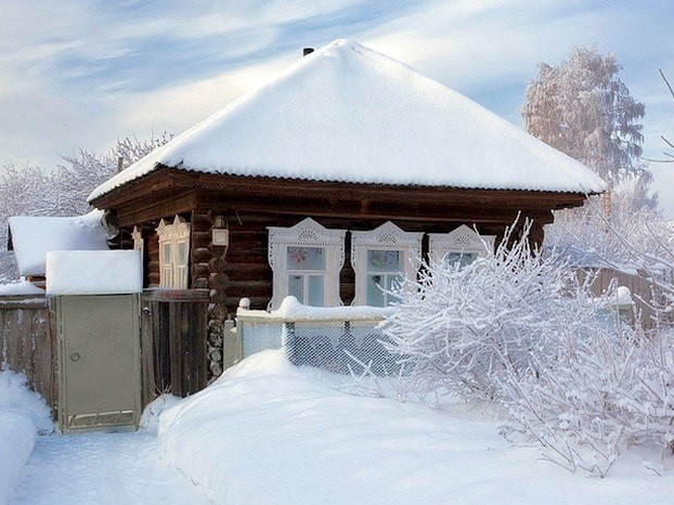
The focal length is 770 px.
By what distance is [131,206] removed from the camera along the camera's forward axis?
1528 cm

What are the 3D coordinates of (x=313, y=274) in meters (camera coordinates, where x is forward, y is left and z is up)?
(11.89, 0.36, -0.34)

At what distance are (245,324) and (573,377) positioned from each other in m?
5.65

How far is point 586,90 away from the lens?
34.3 metres

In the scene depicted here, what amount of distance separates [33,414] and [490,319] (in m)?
5.46

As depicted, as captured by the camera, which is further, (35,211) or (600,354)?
(35,211)

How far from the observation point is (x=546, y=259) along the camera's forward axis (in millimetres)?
7146

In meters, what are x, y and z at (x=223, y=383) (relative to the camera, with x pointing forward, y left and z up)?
(8.57, 1.27, -1.46)

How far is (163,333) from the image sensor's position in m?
9.77

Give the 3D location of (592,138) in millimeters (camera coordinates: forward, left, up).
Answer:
(33612, -11181, 5006)

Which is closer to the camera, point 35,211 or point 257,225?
point 257,225

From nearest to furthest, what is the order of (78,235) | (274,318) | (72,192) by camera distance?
1. (274,318)
2. (78,235)
3. (72,192)

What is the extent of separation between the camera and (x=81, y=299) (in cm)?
896

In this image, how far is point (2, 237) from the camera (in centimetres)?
3358

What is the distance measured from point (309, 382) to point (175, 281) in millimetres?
5895

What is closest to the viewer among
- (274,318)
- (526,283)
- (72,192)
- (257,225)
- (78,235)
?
(526,283)

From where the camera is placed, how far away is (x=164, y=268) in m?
13.5

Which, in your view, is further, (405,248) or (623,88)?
(623,88)

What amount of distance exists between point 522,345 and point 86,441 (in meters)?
4.88

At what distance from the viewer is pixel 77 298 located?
29.4ft

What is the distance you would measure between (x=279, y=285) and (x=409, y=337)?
17.2 feet

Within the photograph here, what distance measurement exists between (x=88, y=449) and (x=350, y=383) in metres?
2.81

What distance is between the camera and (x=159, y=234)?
1365 centimetres
